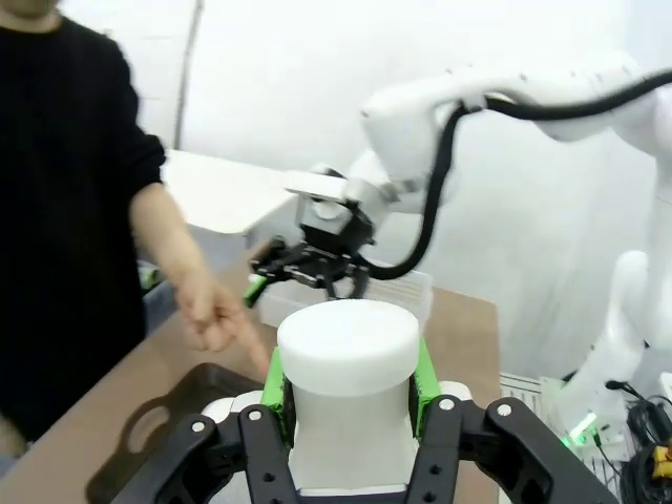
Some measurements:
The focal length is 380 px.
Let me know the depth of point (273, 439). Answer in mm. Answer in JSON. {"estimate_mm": 91}
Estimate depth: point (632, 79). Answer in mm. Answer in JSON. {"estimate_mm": 337}
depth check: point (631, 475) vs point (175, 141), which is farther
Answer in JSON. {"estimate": "point (175, 141)"}
